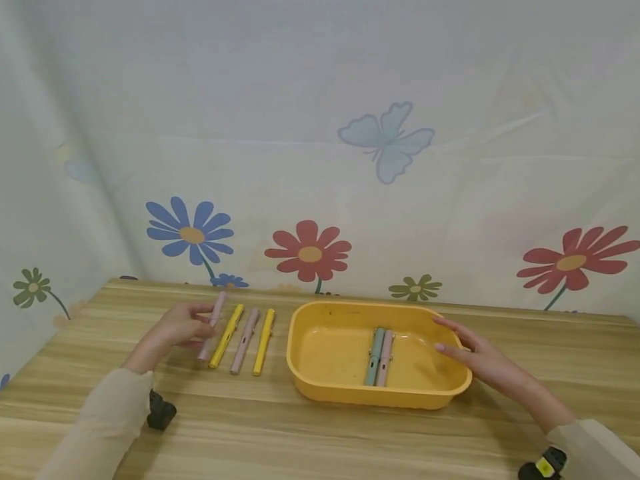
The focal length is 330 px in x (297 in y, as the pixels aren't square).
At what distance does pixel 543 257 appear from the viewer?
0.549m

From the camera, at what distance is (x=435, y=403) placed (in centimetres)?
45.0

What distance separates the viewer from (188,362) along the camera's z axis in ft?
1.585

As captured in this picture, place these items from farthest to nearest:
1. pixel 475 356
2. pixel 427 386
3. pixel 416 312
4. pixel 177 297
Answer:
pixel 177 297 > pixel 416 312 > pixel 427 386 > pixel 475 356

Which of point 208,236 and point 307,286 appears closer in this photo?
point 208,236

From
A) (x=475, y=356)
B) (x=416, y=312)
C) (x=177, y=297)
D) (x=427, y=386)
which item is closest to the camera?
(x=475, y=356)

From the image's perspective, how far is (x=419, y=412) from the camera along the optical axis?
44.0 cm

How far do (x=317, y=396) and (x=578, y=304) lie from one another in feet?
1.717

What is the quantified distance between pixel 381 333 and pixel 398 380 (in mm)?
79

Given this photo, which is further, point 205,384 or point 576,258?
point 576,258

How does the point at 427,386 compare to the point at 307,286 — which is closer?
the point at 427,386

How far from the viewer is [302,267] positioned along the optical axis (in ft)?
1.970

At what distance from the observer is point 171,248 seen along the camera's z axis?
579mm

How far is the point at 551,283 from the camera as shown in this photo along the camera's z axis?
0.596 meters

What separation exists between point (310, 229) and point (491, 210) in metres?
0.276

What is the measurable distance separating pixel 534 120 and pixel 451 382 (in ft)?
1.333

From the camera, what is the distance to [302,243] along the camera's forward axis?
56.5cm

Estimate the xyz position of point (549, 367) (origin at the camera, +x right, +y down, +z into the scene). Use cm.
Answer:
(35.0, 21.6, 52.0)

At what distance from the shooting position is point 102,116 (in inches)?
17.22

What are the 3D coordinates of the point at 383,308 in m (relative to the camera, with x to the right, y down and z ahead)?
(0.103, 0.126, 0.546)

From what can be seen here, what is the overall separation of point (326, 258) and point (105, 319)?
39.8cm

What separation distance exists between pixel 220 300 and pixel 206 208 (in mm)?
170

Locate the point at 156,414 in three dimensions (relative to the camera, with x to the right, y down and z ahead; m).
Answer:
(-0.190, 0.223, 0.366)
